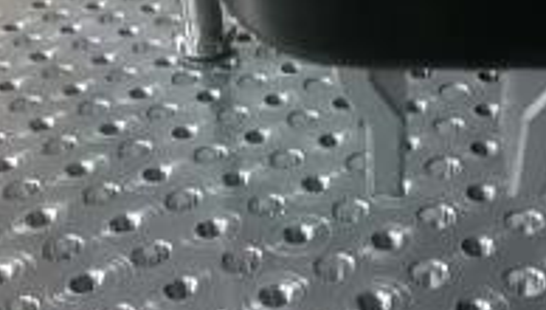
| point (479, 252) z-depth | 18.2 cm |
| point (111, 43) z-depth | 28.6 cm |
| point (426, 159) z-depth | 21.2 cm |
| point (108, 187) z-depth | 21.6 cm |
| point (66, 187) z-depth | 21.7 cm |
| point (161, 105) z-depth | 24.9 cm |
